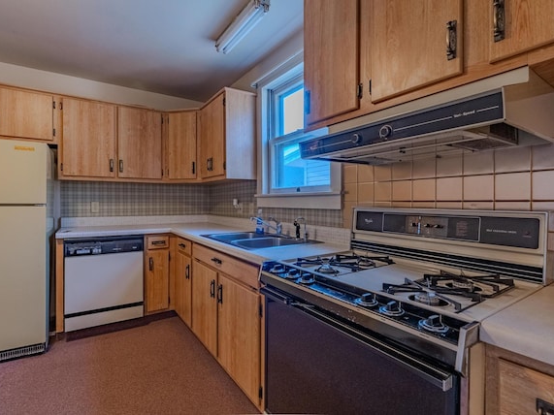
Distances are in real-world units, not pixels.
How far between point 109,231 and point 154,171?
806 mm

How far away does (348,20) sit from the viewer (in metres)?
1.36

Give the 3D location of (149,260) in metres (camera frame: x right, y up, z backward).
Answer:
(-1.18, -0.49, -2.77)

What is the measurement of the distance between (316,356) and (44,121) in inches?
116

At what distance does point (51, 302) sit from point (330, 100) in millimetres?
2819

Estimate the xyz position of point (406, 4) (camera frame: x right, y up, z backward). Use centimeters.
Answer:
(48, 75, -112)

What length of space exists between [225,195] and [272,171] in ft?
3.16

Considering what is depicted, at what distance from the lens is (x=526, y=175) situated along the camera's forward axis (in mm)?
1120

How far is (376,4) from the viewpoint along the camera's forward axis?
124 cm

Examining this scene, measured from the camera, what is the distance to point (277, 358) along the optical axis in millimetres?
1332

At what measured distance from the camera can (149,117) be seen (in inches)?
122

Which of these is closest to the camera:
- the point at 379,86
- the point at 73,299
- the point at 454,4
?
the point at 454,4

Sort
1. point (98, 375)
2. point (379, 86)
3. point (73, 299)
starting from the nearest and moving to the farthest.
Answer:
point (379, 86) → point (98, 375) → point (73, 299)

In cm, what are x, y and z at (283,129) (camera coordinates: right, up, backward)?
(6, 68, -260)

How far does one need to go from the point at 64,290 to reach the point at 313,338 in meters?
2.33

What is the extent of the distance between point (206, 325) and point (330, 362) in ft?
4.40

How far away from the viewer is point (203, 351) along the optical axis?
229 cm

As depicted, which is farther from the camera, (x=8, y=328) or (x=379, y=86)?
(x=8, y=328)

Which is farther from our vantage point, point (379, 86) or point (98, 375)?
point (98, 375)

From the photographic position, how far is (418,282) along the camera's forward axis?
3.50ft

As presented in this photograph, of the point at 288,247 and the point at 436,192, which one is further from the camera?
the point at 288,247

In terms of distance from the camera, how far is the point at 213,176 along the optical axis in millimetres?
2820

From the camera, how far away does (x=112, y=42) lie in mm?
2359
